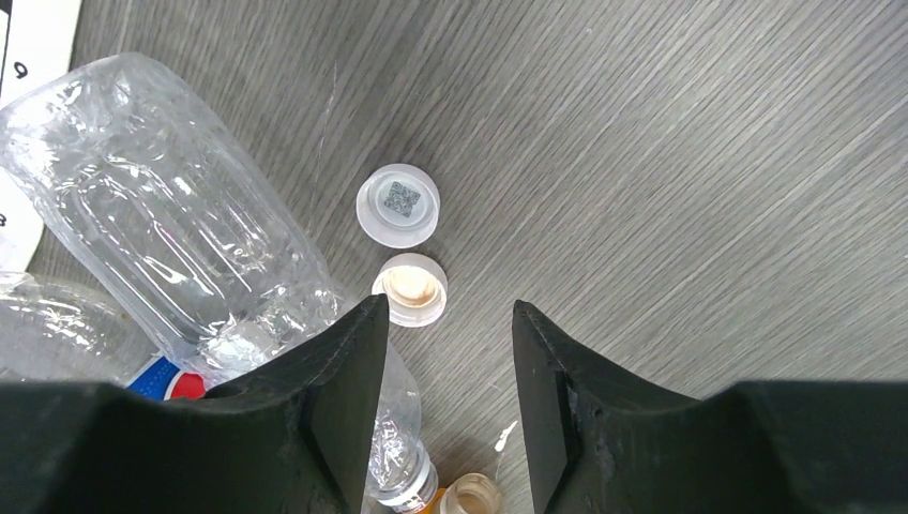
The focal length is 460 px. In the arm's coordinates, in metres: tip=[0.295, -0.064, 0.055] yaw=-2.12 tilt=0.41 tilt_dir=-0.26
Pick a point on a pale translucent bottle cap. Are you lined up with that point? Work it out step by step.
Pale translucent bottle cap: pixel (474, 495)
Going straight down, the gripper lands at: (463, 248)
Error right in the image ≈ 0.009 m
Error up in the image ≈ -0.133 m
Image right, in the arm's axes = (cos(yaw), sin(yaw)) = (cos(-2.12), sin(-2.12)) = (-0.522, -0.853)
Image up, in the arm's axes = (-sin(yaw), cos(yaw)) = (0.853, -0.522)
Move = error right × image right + error up × image up = 0.009 × (-0.522, -0.853) + (-0.133) × (0.853, -0.522) = (-0.118, 0.062) m
New position = tip + move = (0.295, -0.064) + (-0.118, 0.062) = (0.177, -0.002) m
Length of the move = √((-0.118)² + 0.062²) = 0.133 m
Lined up (within 0.02 m)? 0.133 ≥ 0.02, so no
